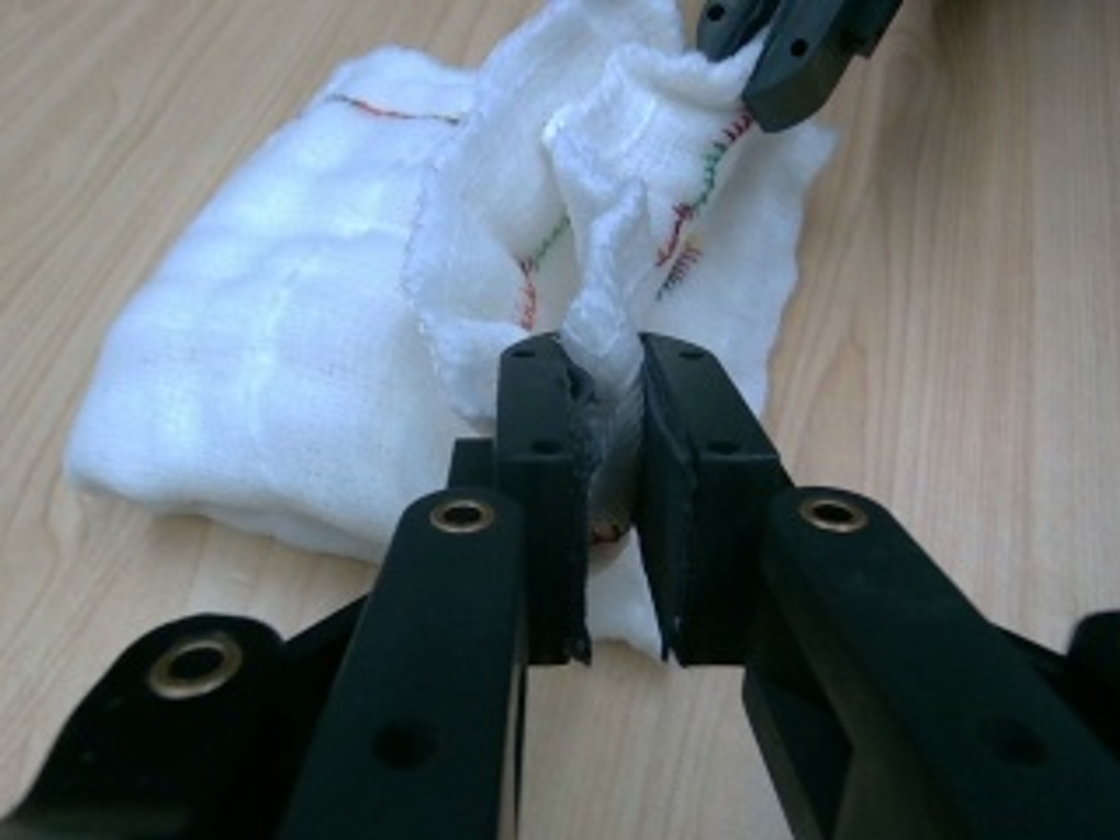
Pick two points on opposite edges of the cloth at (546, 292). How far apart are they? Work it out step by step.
Physical size ≈ 13.0 cm
Endpoints: (210, 202), (768, 352)
Apparent size = √((768 − 210)² + (352 − 202)²) = 578 px
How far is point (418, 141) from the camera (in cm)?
17.7
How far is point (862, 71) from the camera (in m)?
0.222
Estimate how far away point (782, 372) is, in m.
0.172
